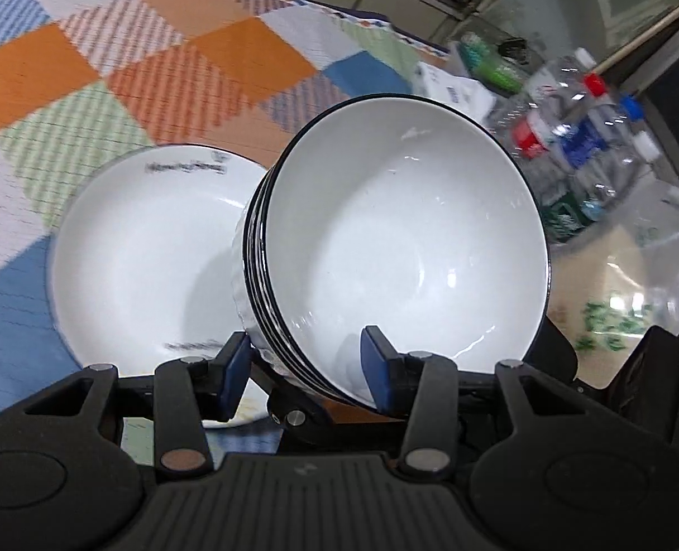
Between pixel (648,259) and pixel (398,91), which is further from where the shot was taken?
pixel (398,91)
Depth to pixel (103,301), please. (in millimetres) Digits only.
241
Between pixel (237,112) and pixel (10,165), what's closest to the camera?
pixel (10,165)
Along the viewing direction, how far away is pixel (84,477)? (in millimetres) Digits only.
51
